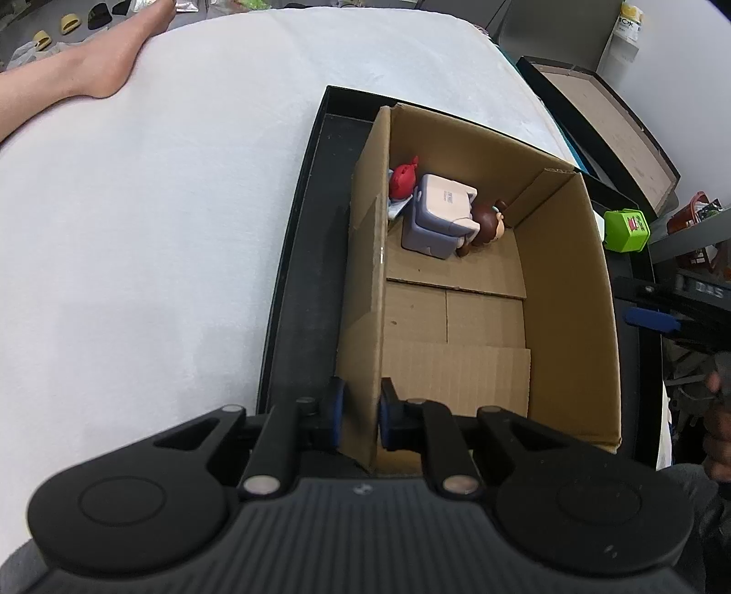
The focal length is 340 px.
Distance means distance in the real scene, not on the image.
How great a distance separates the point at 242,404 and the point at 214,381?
2.4 cm

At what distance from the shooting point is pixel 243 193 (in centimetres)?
24.5

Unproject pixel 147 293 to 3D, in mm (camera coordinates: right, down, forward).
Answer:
(-153, -9, 207)

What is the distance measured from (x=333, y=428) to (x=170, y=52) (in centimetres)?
43.6

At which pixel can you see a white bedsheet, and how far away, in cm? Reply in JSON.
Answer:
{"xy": [160, 206], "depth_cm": 22.6}

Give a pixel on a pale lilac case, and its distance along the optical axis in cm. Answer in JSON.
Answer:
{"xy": [441, 213], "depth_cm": 21.9}

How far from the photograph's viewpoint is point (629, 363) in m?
0.30

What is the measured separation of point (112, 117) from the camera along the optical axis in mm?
233

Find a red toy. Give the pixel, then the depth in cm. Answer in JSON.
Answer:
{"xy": [403, 181], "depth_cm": 21.0}

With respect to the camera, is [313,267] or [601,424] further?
[313,267]

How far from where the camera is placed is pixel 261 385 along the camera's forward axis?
18.7cm

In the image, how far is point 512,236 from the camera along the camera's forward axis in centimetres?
27.4

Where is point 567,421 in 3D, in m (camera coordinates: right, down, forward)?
(0.138, 0.078, 0.188)

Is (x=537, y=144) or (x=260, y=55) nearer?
(x=260, y=55)

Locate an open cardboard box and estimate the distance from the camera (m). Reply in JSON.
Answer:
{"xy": [567, 274], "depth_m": 0.207}

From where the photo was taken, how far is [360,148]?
286 millimetres

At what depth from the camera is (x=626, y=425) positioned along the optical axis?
279 millimetres

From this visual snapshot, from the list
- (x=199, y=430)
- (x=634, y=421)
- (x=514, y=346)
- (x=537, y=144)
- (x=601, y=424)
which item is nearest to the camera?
(x=199, y=430)

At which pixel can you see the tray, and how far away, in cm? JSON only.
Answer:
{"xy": [302, 256], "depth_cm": 24.3}

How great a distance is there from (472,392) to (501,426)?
0.503 ft

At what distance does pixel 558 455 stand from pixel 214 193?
0.27 metres

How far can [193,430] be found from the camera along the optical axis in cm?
8.0
